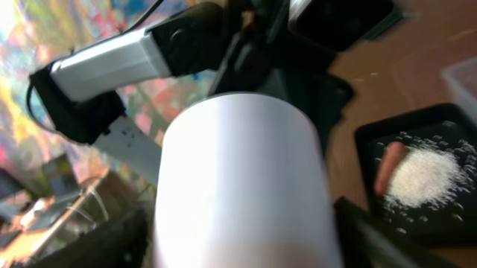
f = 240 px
Where do I need to move, side to side and up and down, to be pointing at the black tray at column 448, row 230 (cm)?
right: 30.0 centimeters, down: 19.7 centimeters
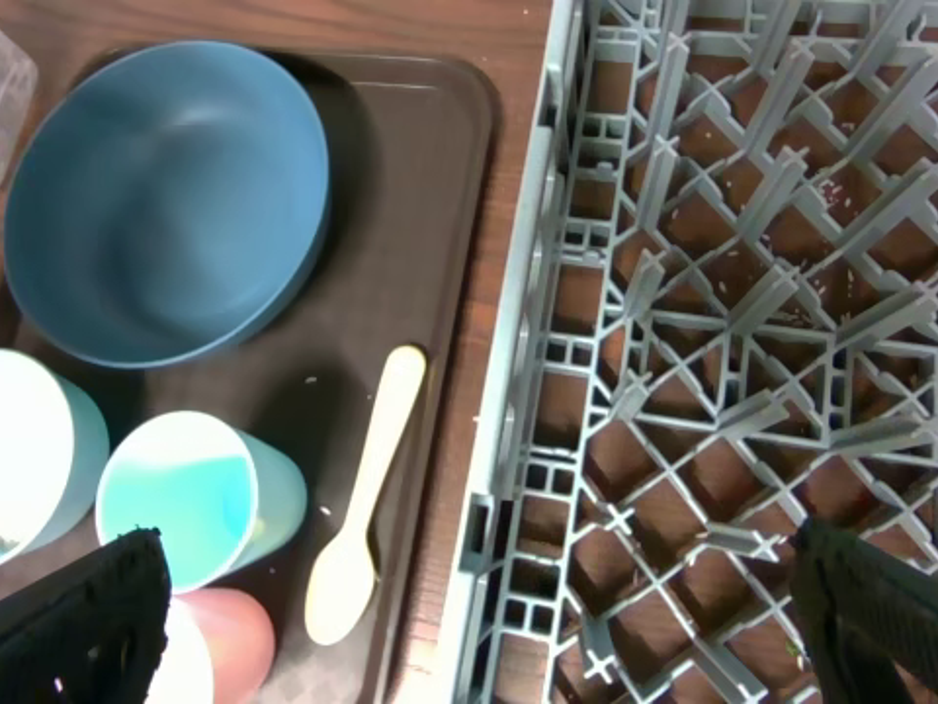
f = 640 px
Where do I need to move, side to side and up and down, to be pointing at the brown tray at column 405, row 108 (cm)?
left: 4.2 centimeters, up: 4.3 centimeters
